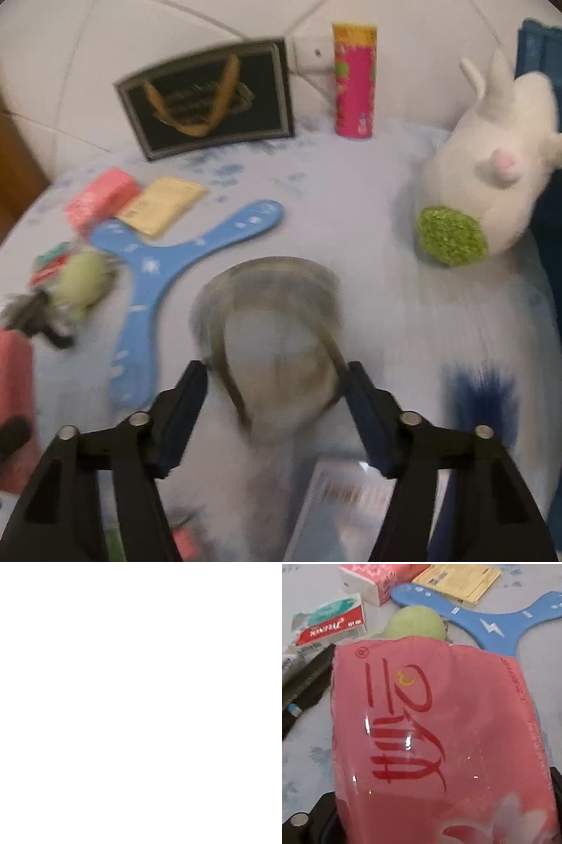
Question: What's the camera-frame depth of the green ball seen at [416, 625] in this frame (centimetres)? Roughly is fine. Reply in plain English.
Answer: Somewhere near 24 centimeters.

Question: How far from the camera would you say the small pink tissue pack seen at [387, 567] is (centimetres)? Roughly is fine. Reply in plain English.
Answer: It's 30 centimeters away.

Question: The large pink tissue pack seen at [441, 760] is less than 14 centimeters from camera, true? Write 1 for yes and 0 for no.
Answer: 1

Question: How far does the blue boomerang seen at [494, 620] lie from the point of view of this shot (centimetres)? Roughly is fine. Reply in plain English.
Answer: It's about 29 centimeters away.

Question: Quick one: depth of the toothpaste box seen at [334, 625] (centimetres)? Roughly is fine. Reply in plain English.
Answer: The toothpaste box seen at [334, 625] sits about 29 centimeters away.

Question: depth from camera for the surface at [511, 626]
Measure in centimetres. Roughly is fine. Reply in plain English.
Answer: 28 centimeters.

